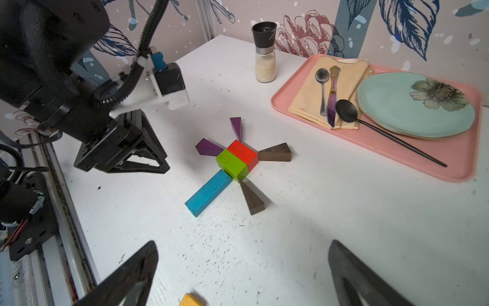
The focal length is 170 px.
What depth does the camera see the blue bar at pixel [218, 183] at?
326 mm
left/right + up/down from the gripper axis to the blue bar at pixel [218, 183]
50 mm to the left, 108 mm down
